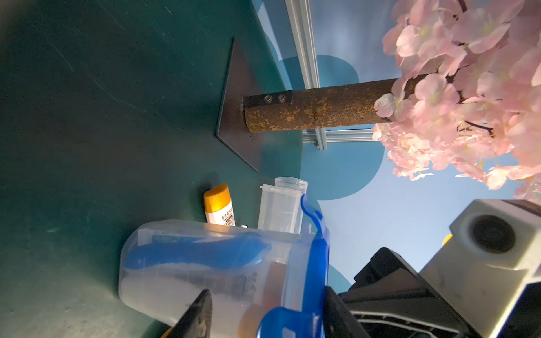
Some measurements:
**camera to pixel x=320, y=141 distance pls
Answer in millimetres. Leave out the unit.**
719

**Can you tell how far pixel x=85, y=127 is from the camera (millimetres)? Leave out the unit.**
115

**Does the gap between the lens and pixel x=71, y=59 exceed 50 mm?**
yep

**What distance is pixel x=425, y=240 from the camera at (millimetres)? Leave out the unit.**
656

